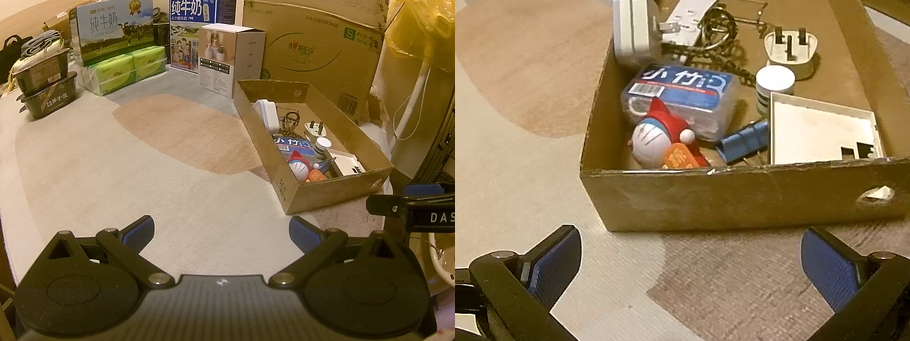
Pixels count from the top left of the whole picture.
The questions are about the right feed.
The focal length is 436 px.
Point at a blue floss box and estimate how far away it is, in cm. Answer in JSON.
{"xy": [681, 91], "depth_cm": 32.7}
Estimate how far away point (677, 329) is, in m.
0.235
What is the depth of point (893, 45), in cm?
40.7
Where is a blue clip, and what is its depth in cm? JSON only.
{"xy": [745, 137], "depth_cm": 31.5}
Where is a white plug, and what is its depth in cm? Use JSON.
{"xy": [792, 47], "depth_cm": 37.9}
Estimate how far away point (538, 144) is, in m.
0.355
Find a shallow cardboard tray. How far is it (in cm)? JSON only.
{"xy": [751, 198], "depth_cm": 25.3}
